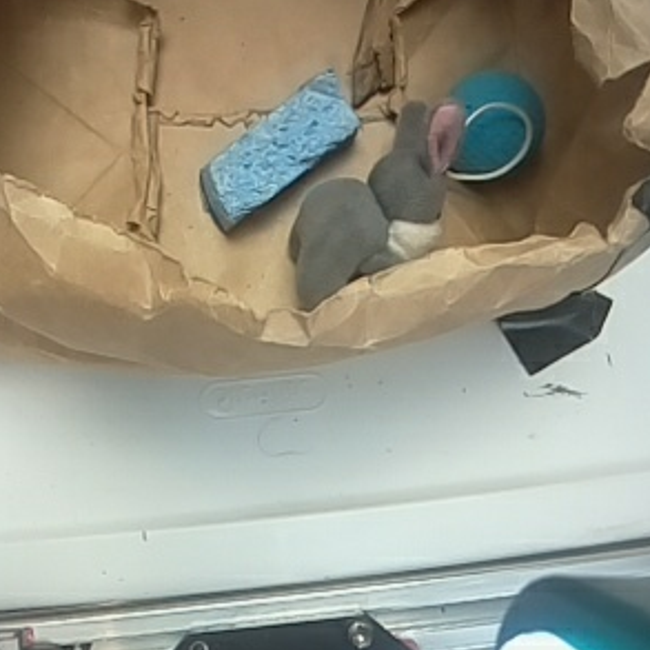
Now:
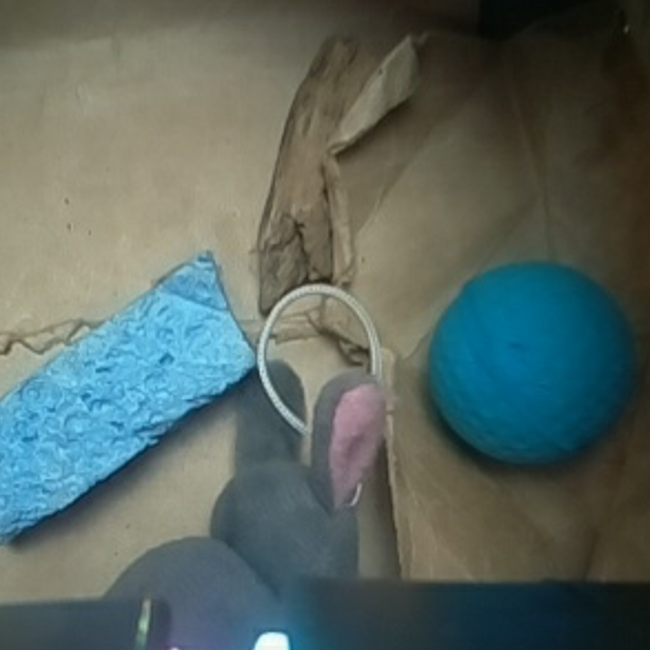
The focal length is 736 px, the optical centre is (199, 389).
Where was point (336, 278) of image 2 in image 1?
[396, 84]
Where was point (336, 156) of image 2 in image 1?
[398, 15]
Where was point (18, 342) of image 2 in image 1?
[218, 120]
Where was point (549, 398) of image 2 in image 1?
[509, 132]
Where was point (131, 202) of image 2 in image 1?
[280, 45]
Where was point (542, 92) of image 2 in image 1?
out of view
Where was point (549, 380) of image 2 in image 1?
[509, 123]
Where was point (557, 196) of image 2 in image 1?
[521, 41]
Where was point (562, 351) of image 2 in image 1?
[516, 108]
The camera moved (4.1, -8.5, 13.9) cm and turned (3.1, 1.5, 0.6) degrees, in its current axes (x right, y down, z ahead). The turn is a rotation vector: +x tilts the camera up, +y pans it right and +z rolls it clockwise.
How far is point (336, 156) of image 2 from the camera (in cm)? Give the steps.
Match in image 1: (398, 15)
Lens distortion: too large to triangulate
Estimated depth: about 16.1 cm
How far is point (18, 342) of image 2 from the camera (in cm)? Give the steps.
Match in image 1: (218, 120)
Lens distortion: small
Corrected for the turn = (218, 120) rotated by (-3.1, -1.5, -0.6) degrees = (196, 164)
Disparity in x = 196 - 18 = 178 px
Pixels from centre = 196 - 199 = -3 px
Depth = (focal length * move right - pixels from centre * move ahead) / disparity = (736 * 4.1 - (-3) * 13.9) / 178 = (3017.6 - (-41.7)) / 178 = 3059.3 / 178 = 17.2 cm
